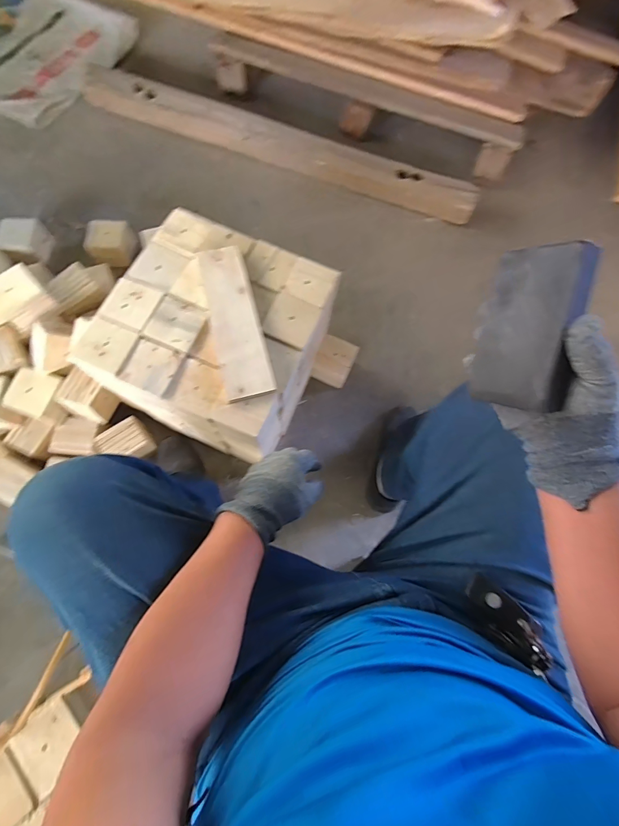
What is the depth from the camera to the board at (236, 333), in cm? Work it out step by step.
Edge pixels: (215, 249), (253, 397)
True span parallel to the image plane ≈ 27.5 cm
Apparent span = √((253 - 215)² + (397 - 249)²) = 153 px
Focal length ≈ 370 px
Depth = focal length · true span / apparent span = 370 · 27.5 / 153 = 66.5 cm
